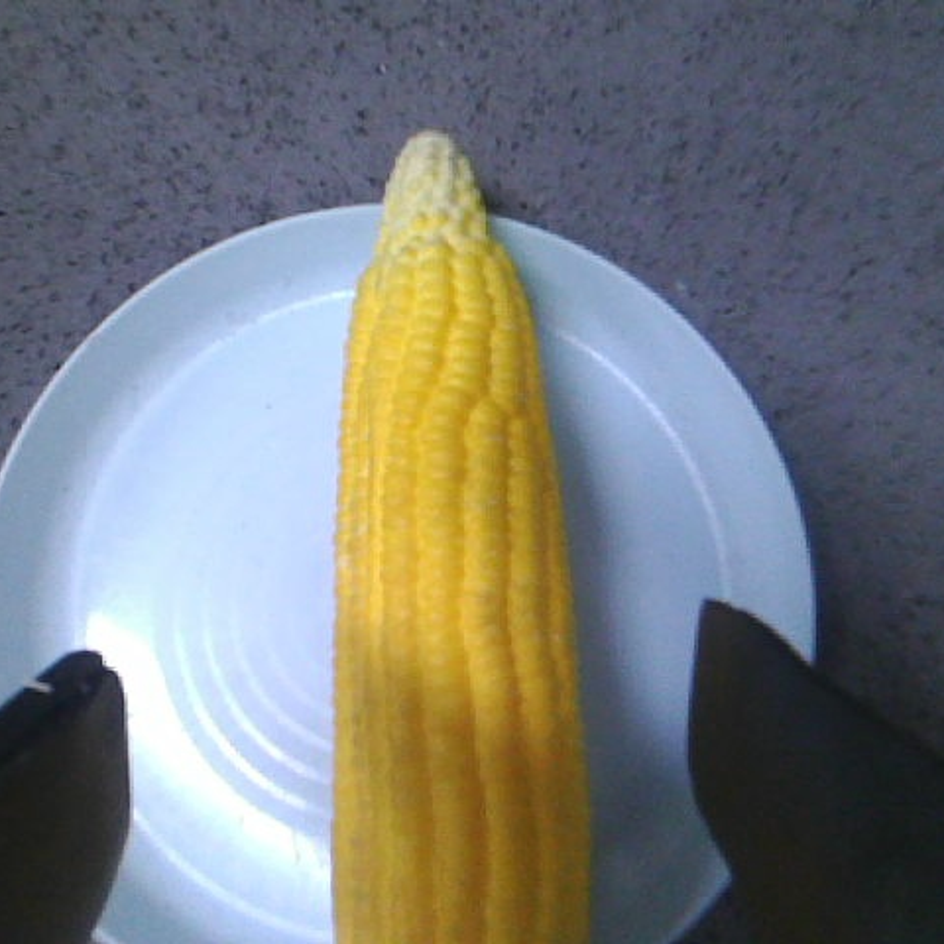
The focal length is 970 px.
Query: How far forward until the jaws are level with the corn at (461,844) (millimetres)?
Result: ~41 millimetres
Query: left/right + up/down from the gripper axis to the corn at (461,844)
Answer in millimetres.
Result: 9 millimetres right and 57 millimetres down
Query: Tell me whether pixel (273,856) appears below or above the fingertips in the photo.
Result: Below
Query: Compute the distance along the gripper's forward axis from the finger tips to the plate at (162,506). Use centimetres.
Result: ~12.2 centimetres
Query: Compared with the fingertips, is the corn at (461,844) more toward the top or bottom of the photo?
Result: Bottom
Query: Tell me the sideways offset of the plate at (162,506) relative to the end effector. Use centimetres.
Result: 6.2 centimetres left
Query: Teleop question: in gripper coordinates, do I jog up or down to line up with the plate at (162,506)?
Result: Down
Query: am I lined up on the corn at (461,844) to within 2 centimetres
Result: No
